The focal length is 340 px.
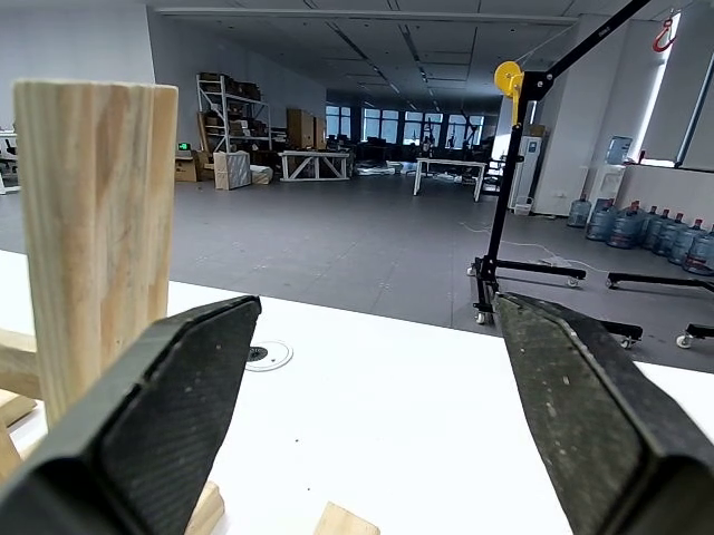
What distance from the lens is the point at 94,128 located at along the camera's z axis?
3.55 inches

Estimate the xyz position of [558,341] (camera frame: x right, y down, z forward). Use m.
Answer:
(0.038, 0.012, 0.069)

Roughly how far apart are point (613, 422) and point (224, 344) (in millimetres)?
79

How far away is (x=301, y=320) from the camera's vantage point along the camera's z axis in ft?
1.476

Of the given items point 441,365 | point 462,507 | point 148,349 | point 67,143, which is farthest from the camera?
point 441,365

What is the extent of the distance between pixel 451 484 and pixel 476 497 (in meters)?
0.019

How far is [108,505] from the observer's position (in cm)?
4.8

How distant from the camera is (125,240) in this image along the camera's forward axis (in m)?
0.111

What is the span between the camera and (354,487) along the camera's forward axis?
0.243 metres

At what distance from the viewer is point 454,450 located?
0.276 meters

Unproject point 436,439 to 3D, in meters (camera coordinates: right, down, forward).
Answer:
(0.055, 0.131, 0.286)

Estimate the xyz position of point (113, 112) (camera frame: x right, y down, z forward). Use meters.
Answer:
(-0.070, -0.047, 0.092)

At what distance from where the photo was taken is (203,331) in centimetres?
7.1

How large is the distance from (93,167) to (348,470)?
0.244 metres

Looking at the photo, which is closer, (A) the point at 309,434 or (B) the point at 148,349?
(B) the point at 148,349

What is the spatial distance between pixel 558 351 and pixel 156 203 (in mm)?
129

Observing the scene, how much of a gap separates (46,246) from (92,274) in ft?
0.044

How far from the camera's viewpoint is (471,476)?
0.255m

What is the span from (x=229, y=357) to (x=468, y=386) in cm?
31.0

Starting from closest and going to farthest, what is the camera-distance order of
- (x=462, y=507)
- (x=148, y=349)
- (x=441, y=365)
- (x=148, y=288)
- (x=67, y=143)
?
(x=148, y=349), (x=67, y=143), (x=148, y=288), (x=462, y=507), (x=441, y=365)

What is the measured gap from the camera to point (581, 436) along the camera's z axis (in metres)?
0.062

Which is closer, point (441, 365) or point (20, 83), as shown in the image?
point (20, 83)
